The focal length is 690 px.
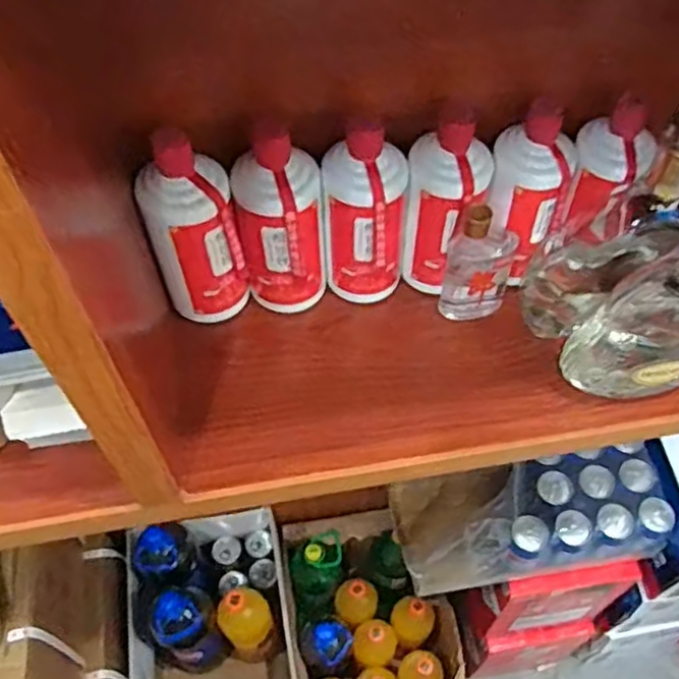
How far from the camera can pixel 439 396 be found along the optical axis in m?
0.655

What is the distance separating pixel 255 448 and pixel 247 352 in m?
0.102

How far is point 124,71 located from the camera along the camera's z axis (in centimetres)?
54.6

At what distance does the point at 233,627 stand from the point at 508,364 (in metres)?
0.718

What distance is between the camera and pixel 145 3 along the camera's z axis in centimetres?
52.4

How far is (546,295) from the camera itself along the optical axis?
2.203 ft

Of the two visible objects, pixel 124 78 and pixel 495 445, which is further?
pixel 495 445

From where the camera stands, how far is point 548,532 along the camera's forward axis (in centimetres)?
92.6

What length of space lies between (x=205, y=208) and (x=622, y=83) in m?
0.396

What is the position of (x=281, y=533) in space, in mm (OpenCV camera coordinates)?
(-109, 368, 1282)

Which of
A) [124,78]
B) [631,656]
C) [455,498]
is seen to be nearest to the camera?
[124,78]

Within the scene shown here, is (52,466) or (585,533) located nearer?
(52,466)

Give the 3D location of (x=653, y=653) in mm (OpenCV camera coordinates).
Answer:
(667, 666, 1347)

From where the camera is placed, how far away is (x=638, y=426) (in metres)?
0.634

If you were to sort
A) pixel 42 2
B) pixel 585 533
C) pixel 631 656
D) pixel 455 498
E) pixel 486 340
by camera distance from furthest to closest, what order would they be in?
1. pixel 631 656
2. pixel 455 498
3. pixel 585 533
4. pixel 486 340
5. pixel 42 2

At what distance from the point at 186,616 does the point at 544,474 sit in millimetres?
603

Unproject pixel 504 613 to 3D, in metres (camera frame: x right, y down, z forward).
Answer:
(0.264, 0.439, 1.044)

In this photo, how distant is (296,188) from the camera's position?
1.938 ft

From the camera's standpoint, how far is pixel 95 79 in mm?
539

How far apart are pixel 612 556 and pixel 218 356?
67.8 centimetres

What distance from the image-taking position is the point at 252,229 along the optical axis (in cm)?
63.1

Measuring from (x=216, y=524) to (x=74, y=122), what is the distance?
0.878 m

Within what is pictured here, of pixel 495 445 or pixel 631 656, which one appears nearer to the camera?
pixel 495 445
